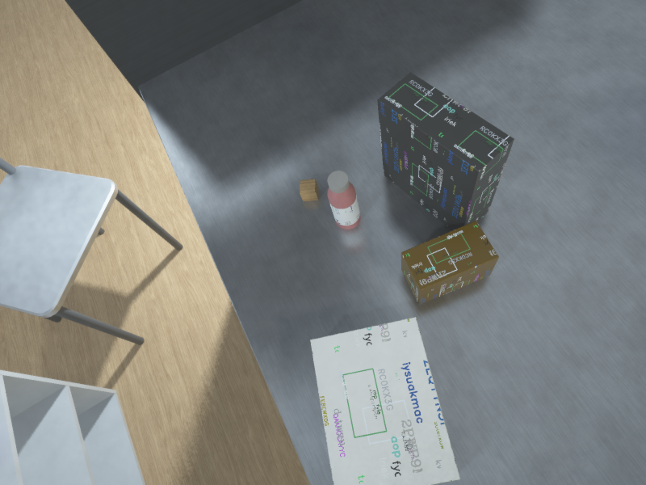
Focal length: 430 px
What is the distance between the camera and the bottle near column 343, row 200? The depth is 64.2cm.
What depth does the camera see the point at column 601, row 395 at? That's 56.1cm.
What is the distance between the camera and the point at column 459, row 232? It's roughly 60.9cm from the lens.
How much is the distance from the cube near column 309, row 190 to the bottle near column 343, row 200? The distance is about 11.1cm.
